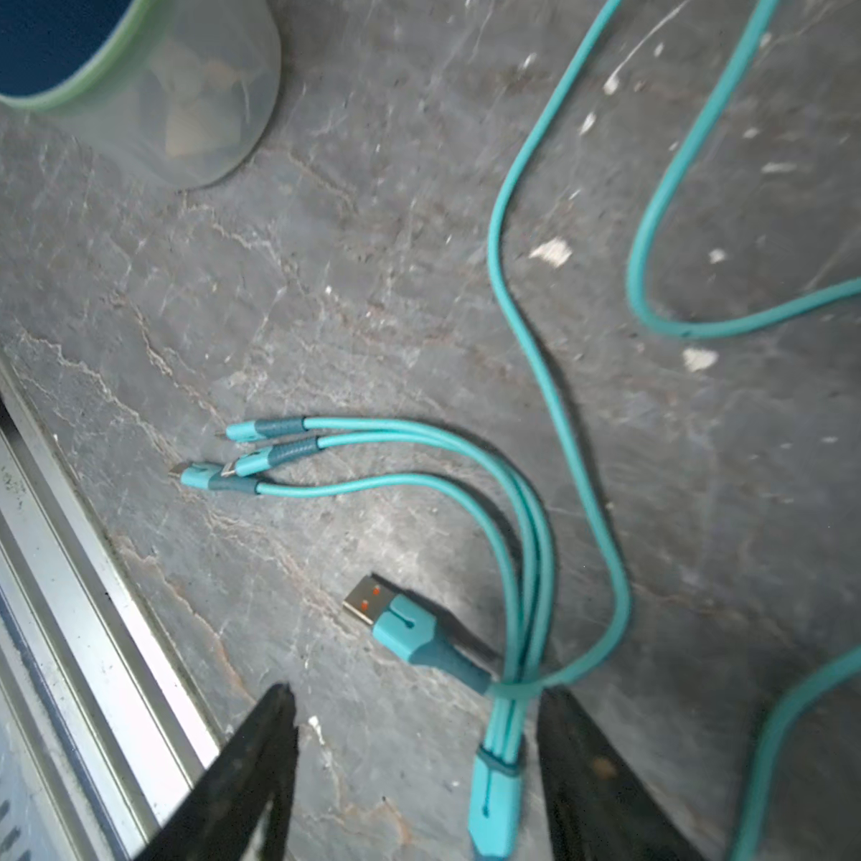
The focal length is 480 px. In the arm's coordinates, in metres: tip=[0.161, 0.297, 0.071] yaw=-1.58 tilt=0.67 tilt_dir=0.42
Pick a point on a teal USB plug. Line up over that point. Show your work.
Teal USB plug: at (403, 623)
Where the gripper would land: (485, 634)
Error right in the picture ≈ -0.023 m
Error up in the picture ≈ 0.004 m
Picture right, in the arm's axes = (cos(yaw), sin(yaw)) = (cos(-1.58), sin(-1.58)) = (-0.009, -1.000)
Picture up, in the arm's axes = (-sin(yaw), cos(yaw)) = (1.000, -0.009)
Move = error right · picture right + error up · picture up = -0.023 · (-0.009, -1.000) + 0.004 · (1.000, -0.009) = (0.004, 0.023) m
Target = tip + move = (0.161, 0.297) + (0.004, 0.023) = (0.165, 0.320) m
Distance to move = √(0.004² + 0.023²) = 0.023 m
Lined up to begin with (within 0.02 m)? 0.023 ≥ 0.02, so no
